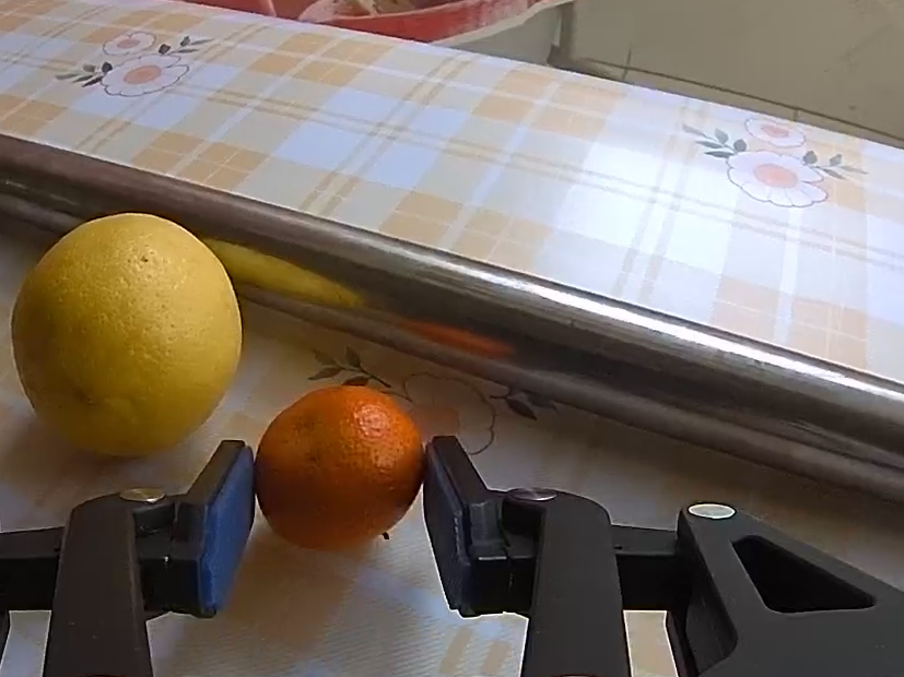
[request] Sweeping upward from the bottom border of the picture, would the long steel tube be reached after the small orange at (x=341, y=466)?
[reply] Yes.
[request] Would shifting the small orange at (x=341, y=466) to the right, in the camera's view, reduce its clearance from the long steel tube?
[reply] Yes.
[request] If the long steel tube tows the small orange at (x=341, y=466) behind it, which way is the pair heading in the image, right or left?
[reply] Right.
